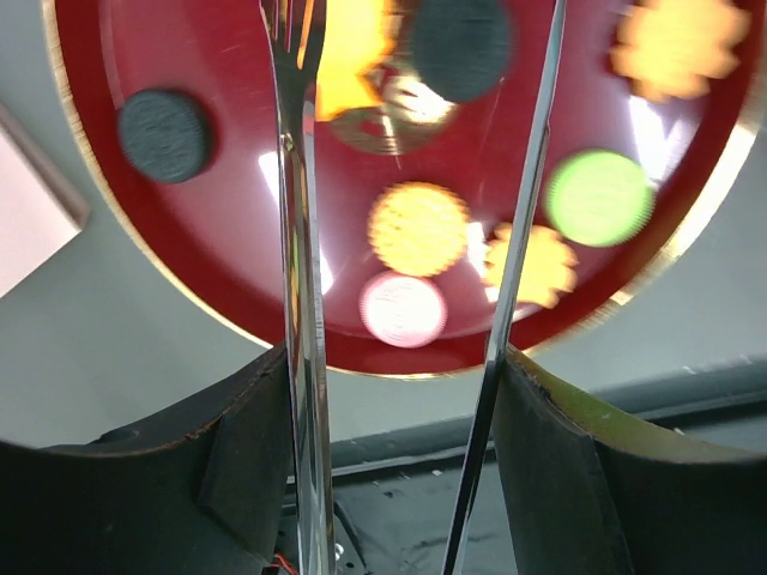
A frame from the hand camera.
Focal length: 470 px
Moving a pointer leftward across the image, is the orange flower cookie seen at <675, 44> reached after the round orange cookie seen at <420, 221>?

No.

Tap the orange flower cookie seen at <675, 44> on its left side, camera view. Does the orange flower cookie seen at <675, 44> end up farther or closer, relative to the round orange cookie seen at <420, 221>?

Farther.

Rotating the picture 90 degrees counterclockwise, which would sit farther left, the round orange cookie seen at <420, 221> or the orange flower cookie seen at <675, 44>?

The orange flower cookie.

If this image were split down the middle into two tiles, which tile would lack the part of the red plate seen at <209, 228>, right or left?

Right.

